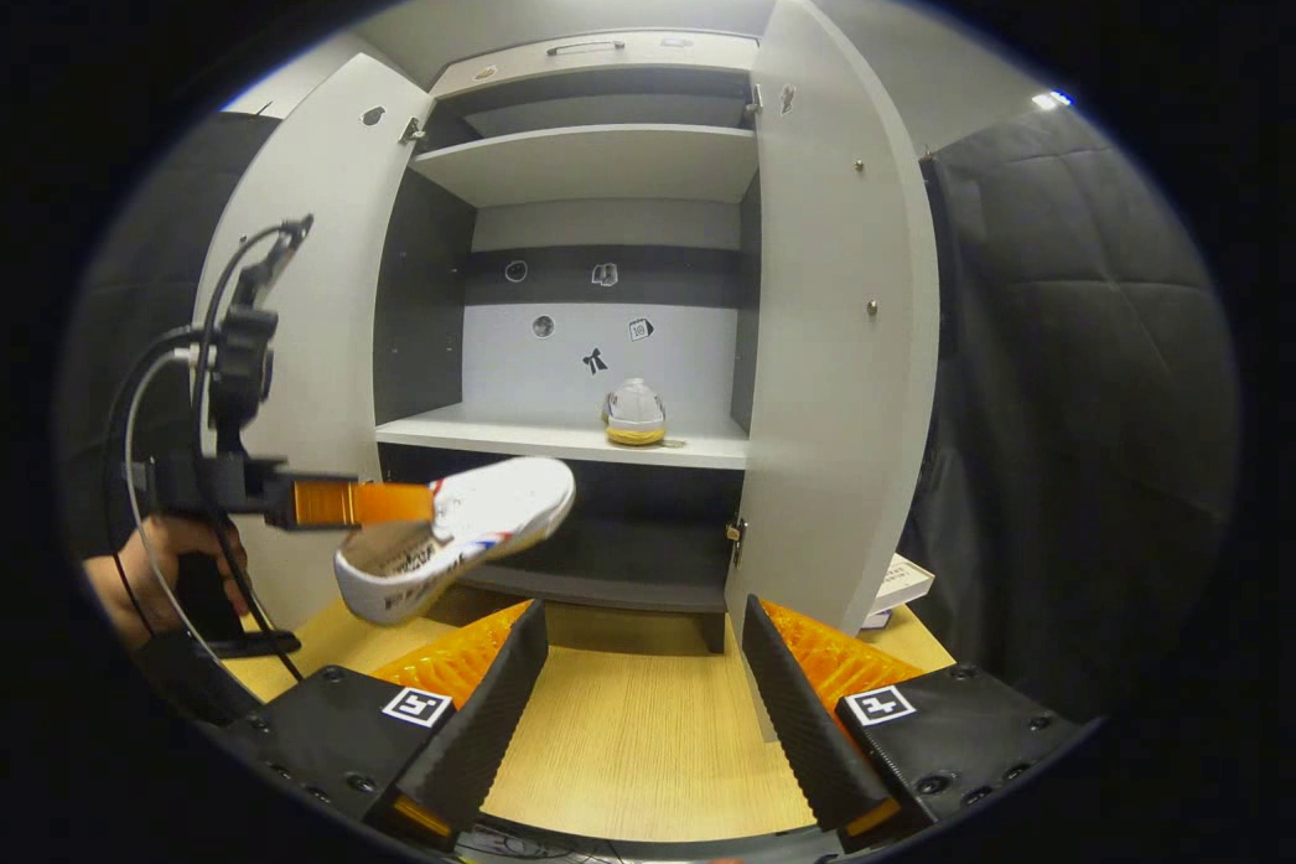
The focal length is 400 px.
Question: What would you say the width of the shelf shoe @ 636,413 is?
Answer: 2.6 in

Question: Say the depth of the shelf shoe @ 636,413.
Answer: 16.3 in

